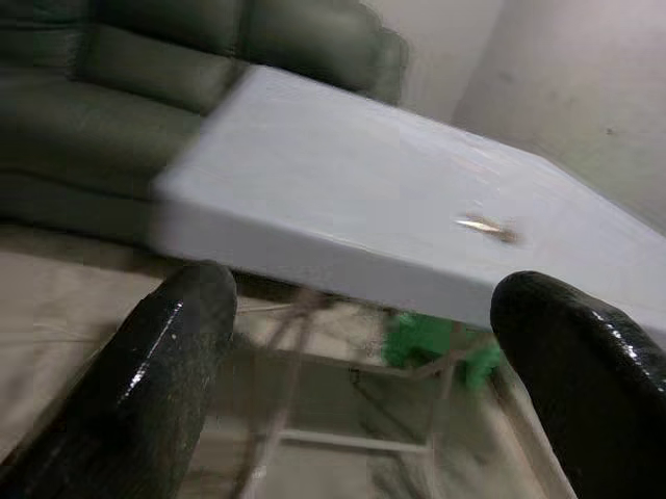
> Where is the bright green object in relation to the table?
The bright green object is beneath the table.
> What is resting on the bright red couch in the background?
The couch isn't bright red; it's dark green or grey, and nothing can be seen resting on it.
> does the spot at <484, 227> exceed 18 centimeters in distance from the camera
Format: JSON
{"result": true}
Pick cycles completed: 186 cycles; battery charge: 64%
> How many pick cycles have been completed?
186 cycles
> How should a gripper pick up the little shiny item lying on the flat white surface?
Close the fingers gently around it from above, keeping clear of the tabletop.
